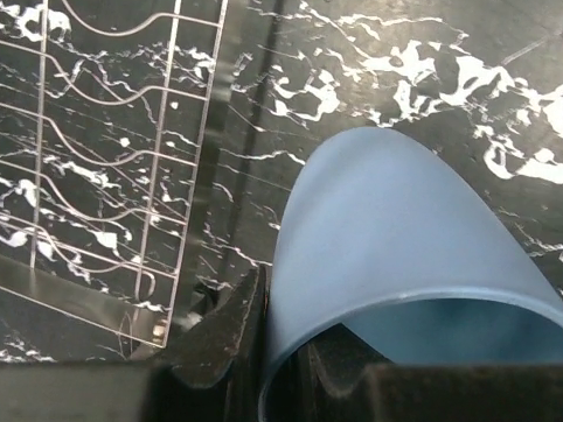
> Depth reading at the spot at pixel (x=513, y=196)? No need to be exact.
~269 mm
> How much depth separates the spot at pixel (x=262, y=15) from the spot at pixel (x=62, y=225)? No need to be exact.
~85 mm
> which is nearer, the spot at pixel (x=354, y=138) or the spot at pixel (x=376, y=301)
the spot at pixel (x=376, y=301)
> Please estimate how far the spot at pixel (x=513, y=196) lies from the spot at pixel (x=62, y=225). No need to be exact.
~325 mm
